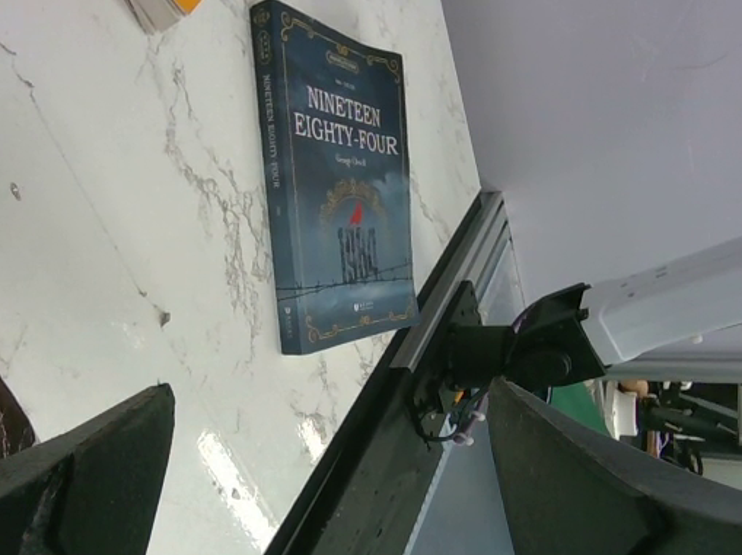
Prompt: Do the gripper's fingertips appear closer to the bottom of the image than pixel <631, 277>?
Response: Yes

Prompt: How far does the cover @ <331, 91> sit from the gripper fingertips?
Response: About 28.6 cm

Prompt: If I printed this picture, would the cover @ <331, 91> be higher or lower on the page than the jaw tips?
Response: Higher

